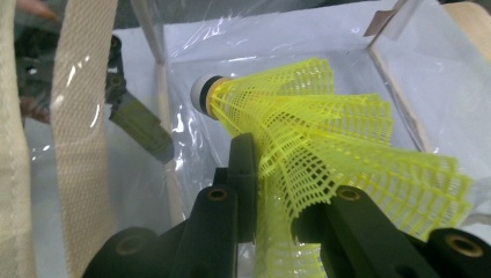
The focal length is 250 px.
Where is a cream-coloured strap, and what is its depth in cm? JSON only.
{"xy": [82, 53], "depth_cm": 10.2}
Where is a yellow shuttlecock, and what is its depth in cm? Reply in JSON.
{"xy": [303, 158], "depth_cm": 8.3}
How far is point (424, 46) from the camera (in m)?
0.30
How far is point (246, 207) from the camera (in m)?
0.08
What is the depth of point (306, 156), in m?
0.08
